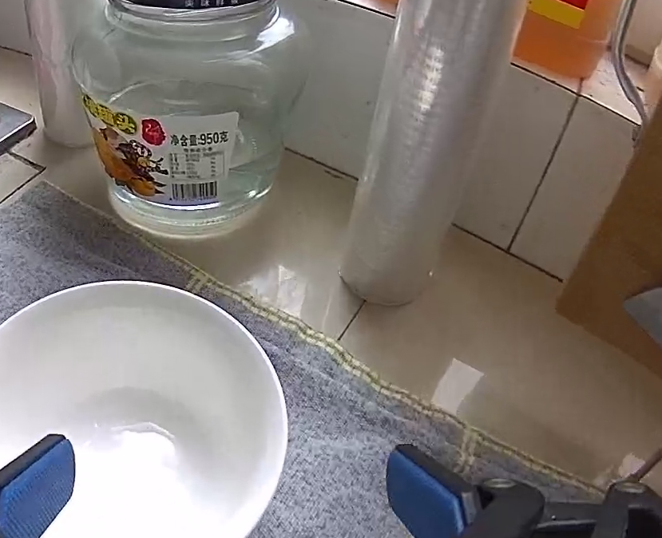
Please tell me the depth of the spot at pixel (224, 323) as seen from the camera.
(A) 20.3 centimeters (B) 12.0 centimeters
A
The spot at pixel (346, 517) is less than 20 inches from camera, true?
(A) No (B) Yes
B
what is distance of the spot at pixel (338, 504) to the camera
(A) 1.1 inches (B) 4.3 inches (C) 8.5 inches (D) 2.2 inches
C
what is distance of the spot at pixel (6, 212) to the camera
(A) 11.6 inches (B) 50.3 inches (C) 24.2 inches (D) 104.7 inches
A
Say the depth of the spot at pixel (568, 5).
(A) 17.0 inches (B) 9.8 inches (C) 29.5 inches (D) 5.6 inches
B
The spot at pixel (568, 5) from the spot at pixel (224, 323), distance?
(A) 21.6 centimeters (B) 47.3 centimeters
A
